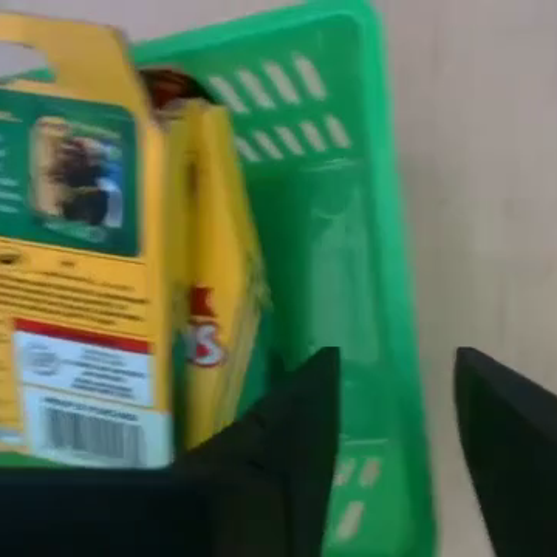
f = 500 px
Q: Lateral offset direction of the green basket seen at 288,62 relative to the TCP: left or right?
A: left
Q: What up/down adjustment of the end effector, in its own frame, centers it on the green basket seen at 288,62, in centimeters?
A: up: 6.3 centimeters
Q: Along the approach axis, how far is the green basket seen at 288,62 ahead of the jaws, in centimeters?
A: 2.1 centimeters
